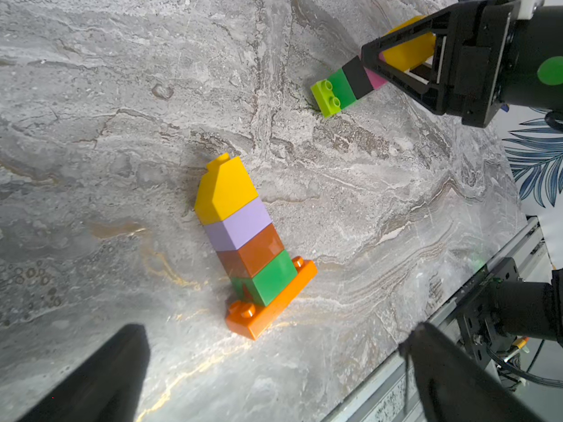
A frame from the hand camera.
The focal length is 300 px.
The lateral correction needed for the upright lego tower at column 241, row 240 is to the left.
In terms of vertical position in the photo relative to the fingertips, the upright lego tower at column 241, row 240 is further up.
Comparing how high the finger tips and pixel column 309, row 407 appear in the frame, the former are higher.
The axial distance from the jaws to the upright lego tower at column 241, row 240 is 0.090 meters.
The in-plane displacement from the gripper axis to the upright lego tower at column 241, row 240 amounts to 0.024 meters to the left and 0.037 meters down.
